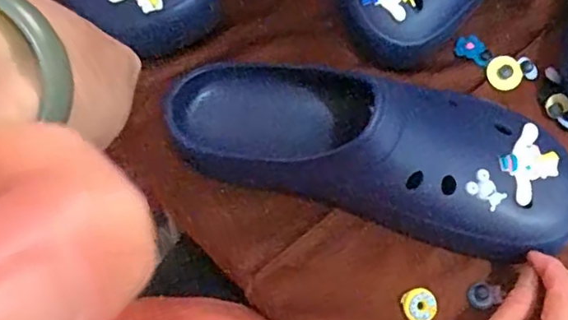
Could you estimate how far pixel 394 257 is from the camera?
419 millimetres

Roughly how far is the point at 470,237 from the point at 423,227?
0.03 meters

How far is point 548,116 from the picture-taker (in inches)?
17.78

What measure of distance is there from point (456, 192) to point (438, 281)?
0.270 ft

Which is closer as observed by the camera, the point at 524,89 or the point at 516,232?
the point at 516,232

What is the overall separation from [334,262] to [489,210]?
0.400 feet

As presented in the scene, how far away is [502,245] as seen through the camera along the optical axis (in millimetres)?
371

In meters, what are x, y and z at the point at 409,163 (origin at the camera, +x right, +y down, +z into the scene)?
(0.081, 0.002, 0.357)

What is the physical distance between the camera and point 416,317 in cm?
39.2

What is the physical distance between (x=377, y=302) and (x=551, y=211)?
13.7 cm

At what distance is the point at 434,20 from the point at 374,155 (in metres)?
0.16

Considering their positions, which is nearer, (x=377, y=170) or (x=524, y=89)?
(x=377, y=170)

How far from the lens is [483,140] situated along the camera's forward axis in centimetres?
37.7

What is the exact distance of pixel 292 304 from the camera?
0.41 meters

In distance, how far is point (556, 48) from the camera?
0.47m

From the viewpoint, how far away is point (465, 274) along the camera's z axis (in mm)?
410

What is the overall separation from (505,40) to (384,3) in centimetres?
14.2

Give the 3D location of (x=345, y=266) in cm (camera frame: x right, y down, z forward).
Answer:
(4.7, 7.9, 42.0)

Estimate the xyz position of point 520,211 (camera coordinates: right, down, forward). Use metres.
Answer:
(0.158, 0.035, 0.361)

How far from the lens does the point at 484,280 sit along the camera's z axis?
40.1cm
